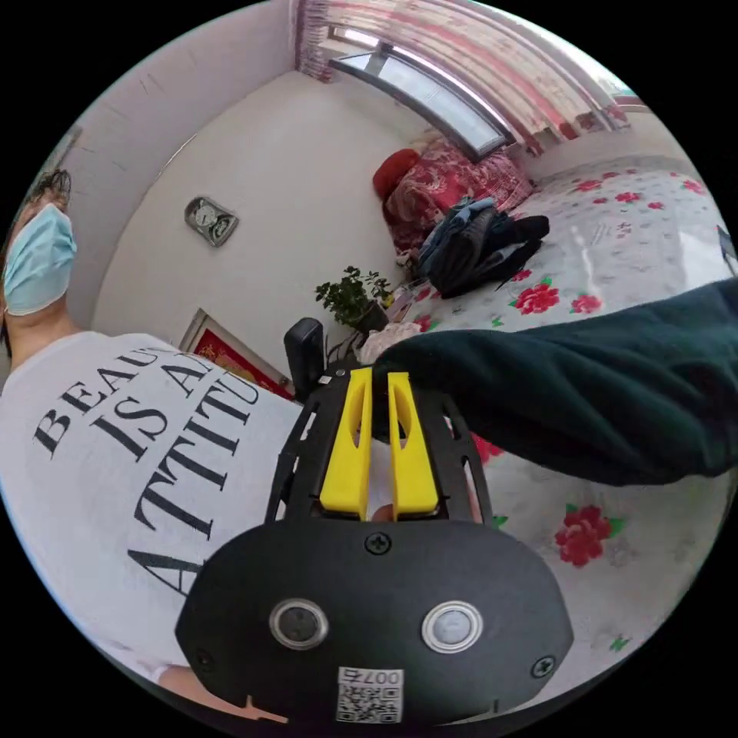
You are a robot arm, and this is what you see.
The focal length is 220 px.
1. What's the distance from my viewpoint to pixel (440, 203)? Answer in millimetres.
1264 millimetres
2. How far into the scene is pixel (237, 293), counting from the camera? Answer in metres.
1.767 metres
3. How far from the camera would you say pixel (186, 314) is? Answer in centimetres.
169.9 centimetres
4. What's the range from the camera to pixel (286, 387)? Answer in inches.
85.3 inches
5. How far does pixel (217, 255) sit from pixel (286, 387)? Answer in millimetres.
1527 millimetres
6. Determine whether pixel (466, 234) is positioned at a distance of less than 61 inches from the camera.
yes
